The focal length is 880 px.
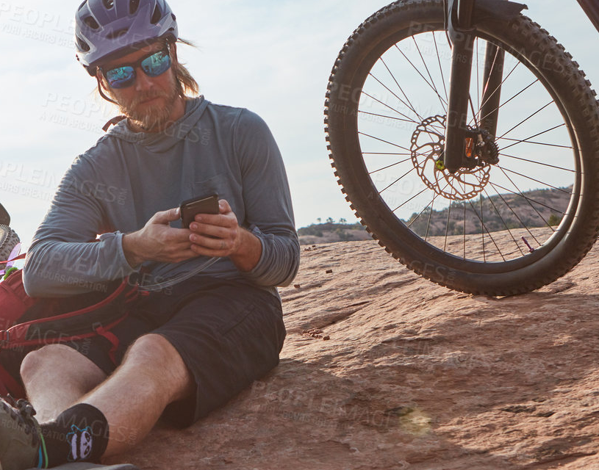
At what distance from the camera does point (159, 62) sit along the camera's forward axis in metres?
3.29

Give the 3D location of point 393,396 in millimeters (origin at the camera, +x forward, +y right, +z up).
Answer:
(3059, 332, -569)

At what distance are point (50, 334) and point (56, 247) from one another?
0.31 metres

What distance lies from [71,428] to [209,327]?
662 millimetres

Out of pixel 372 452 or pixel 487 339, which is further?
pixel 487 339

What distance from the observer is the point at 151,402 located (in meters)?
2.67

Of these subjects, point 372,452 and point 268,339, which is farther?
point 268,339

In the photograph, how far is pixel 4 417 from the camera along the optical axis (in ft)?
7.36

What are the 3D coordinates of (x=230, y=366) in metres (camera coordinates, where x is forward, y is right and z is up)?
(3.02, -0.24, -0.46)

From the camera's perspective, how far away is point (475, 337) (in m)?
3.43

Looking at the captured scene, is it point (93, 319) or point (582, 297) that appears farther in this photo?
point (582, 297)

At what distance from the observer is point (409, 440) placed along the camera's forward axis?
273 centimetres

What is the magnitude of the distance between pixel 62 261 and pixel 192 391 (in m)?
0.64

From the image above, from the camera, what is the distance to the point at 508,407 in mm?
2850

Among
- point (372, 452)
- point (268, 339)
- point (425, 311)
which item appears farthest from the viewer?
point (425, 311)

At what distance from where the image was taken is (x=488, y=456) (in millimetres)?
2500

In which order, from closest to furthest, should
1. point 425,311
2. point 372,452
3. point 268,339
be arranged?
point 372,452
point 268,339
point 425,311

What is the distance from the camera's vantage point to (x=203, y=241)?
2.87m

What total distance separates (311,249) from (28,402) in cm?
462

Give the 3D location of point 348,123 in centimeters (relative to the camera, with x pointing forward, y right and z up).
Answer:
(413, 23, 51)

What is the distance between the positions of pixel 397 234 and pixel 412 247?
0.31ft

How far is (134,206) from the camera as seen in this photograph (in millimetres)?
3352

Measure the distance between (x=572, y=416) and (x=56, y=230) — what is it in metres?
1.89
